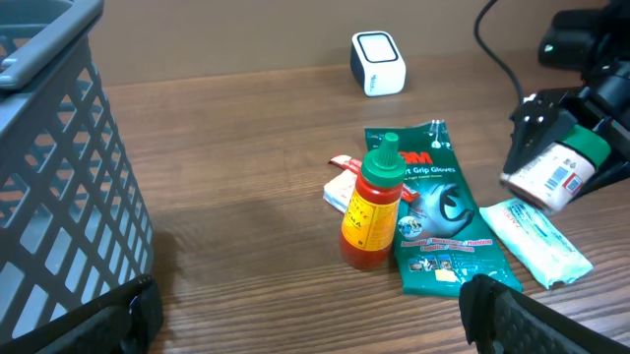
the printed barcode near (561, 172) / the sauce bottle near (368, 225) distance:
0.201 m
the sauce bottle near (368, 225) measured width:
0.046 m
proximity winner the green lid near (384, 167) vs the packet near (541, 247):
the green lid
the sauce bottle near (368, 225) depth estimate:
0.326 m
